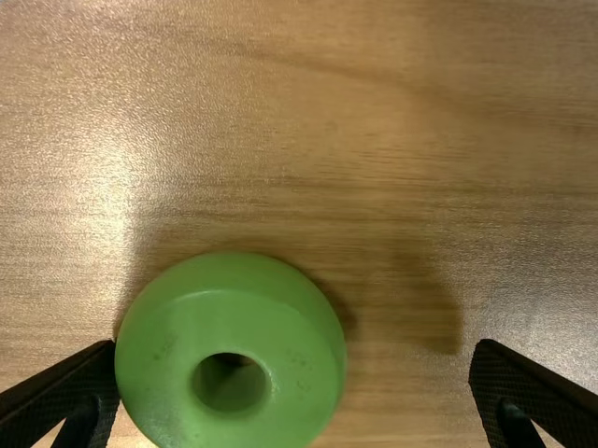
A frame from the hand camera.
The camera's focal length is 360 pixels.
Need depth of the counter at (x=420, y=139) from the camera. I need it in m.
~0.084 meters.
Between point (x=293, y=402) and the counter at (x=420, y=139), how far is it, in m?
~0.066 meters.
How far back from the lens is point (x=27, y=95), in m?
~0.079 meters.
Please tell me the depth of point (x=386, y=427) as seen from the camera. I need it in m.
~0.108 meters.
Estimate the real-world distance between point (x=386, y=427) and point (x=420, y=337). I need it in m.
~0.032 meters.
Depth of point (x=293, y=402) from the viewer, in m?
~0.080 meters.
